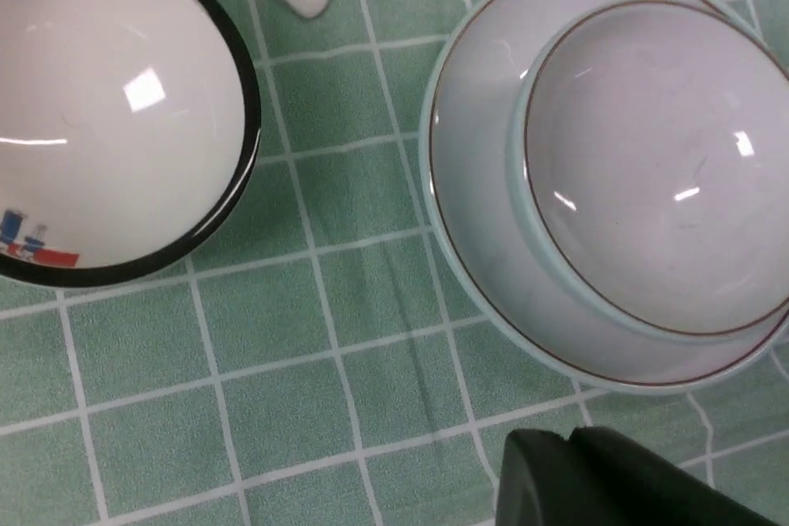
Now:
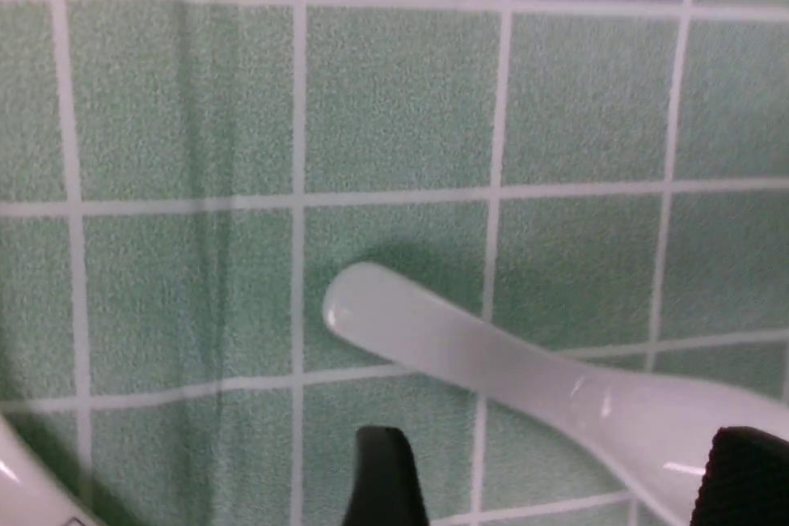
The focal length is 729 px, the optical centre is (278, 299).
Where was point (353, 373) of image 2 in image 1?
out of view
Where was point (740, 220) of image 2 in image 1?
out of view
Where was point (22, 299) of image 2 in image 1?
out of view
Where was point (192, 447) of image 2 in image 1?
out of view
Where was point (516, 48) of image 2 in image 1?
out of view
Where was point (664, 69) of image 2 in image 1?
out of view
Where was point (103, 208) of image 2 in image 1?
out of view
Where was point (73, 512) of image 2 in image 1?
out of view
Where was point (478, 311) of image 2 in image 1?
out of view
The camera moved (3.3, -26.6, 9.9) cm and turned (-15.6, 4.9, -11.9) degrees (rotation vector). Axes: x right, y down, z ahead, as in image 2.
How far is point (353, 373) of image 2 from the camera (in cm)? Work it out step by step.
Same point in image 1: out of view, so can't triangulate
Estimated depth ≈ 16.0 cm
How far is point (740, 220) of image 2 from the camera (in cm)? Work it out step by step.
Same point in image 1: out of view, so can't triangulate
Estimated depth ≈ 18.1 cm
